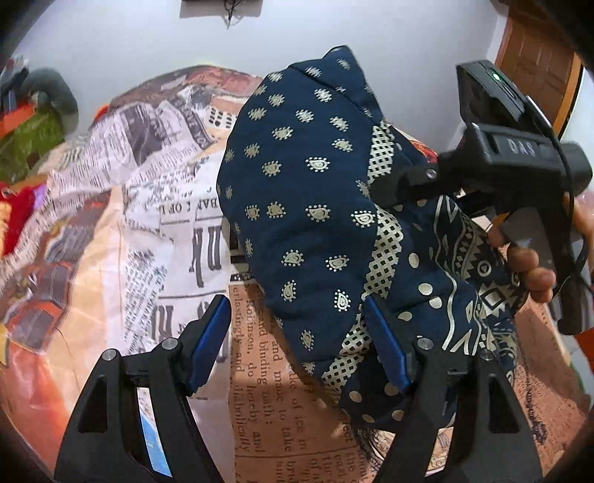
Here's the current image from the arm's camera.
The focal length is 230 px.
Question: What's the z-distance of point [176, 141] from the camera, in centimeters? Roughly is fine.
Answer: 32

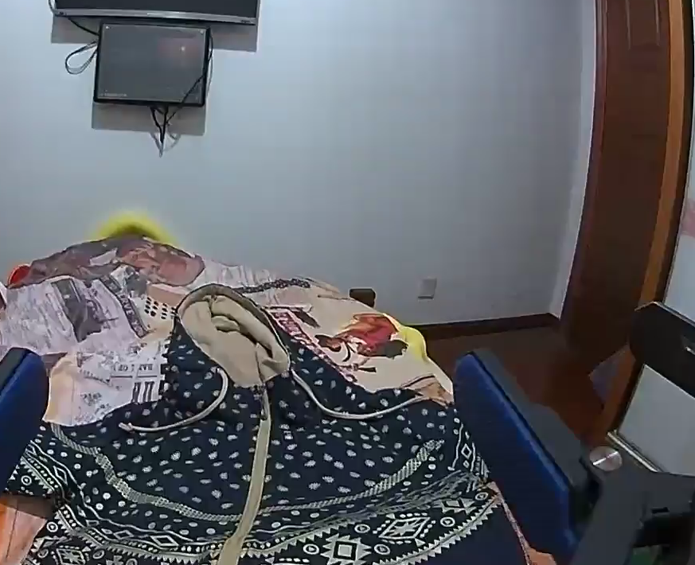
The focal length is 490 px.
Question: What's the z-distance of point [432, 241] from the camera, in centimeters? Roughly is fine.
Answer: 216

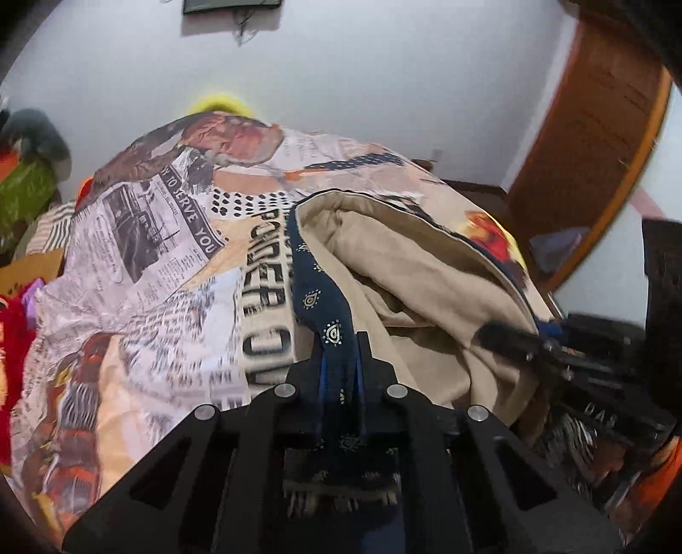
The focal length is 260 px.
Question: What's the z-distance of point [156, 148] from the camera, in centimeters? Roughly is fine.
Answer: 35

